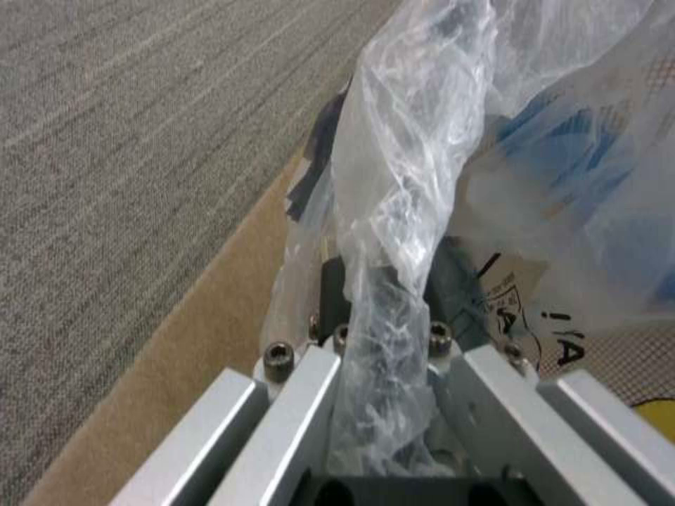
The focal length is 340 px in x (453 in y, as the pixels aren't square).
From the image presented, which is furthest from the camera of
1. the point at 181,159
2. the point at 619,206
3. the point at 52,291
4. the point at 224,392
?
the point at 181,159

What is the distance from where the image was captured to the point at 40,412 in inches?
14.66

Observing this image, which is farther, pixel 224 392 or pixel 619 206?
pixel 619 206

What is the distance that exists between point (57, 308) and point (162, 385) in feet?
0.467

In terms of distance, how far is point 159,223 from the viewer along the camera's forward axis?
1.634ft

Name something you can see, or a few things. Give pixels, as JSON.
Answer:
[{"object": "bag", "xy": [394, 210]}]

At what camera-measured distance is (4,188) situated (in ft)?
1.394

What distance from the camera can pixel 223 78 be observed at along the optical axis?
25.16 inches

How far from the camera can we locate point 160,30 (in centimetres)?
61.0

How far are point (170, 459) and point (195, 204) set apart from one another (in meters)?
0.512

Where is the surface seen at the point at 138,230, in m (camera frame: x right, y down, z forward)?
(-0.282, -0.028, 0.481)

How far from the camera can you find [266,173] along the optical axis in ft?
2.015

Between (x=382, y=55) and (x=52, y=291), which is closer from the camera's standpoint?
(x=382, y=55)

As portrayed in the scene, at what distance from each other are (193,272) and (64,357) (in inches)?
6.54

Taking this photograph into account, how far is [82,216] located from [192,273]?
0.151 meters

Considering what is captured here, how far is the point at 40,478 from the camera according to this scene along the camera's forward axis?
0.353 m

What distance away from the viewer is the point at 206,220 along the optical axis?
1.749 feet

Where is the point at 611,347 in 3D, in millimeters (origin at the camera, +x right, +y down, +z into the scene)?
(160, 40, 198)
